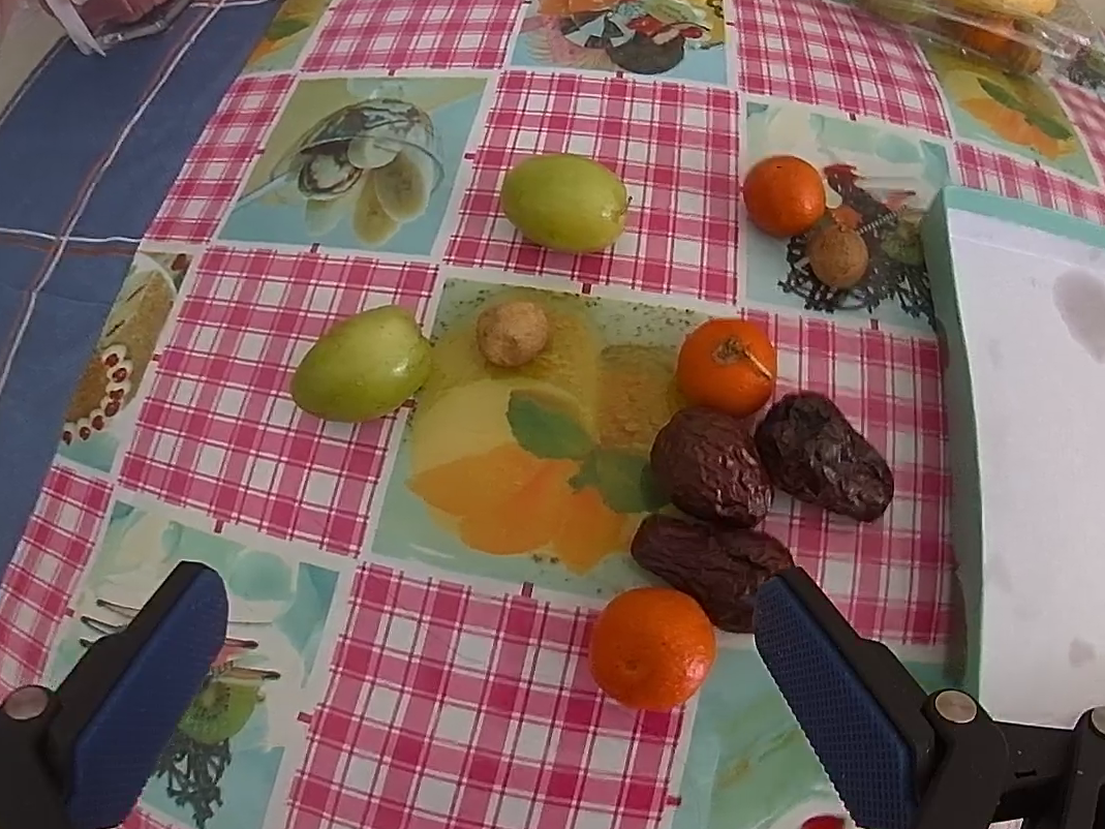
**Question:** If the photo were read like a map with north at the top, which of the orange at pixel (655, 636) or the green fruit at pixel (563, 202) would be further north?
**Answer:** The green fruit.

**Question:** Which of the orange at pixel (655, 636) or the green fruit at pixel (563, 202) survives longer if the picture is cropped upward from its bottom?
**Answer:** The green fruit.

